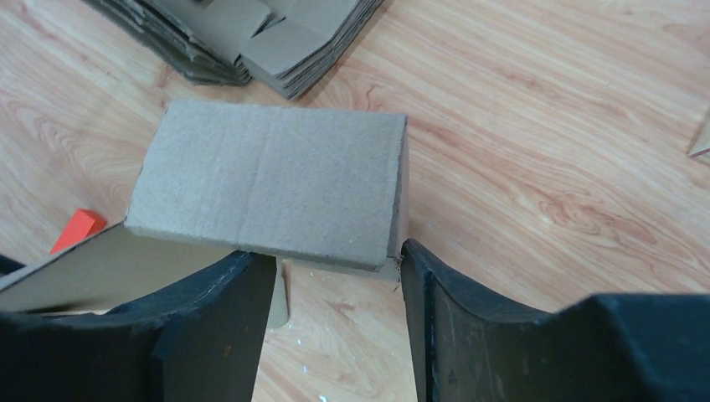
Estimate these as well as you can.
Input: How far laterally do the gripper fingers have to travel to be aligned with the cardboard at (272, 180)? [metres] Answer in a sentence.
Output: The horizontal offset in the image from the tool tip to the cardboard at (272, 180) is 0.02 metres to the left.
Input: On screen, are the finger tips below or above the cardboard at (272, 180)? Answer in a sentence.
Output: In the image, the finger tips are below the cardboard at (272, 180).
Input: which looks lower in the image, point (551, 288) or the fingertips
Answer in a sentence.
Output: Point (551, 288) is lower in the image.
